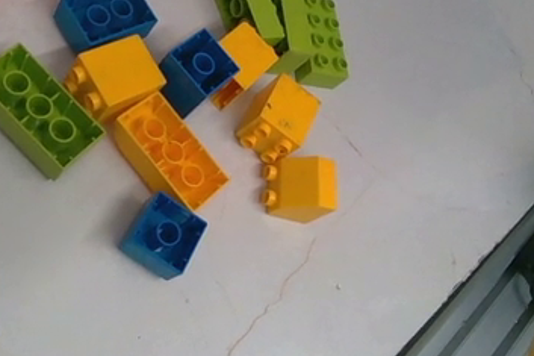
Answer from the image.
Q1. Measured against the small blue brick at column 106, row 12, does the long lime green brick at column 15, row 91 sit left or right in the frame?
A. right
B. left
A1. B

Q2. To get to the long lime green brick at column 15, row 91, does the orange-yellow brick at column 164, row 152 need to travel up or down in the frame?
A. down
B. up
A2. B

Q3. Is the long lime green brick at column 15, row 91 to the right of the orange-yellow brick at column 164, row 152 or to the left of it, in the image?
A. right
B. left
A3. B

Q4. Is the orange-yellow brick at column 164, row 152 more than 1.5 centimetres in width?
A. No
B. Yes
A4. B

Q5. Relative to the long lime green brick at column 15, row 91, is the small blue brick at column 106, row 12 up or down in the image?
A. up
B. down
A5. A

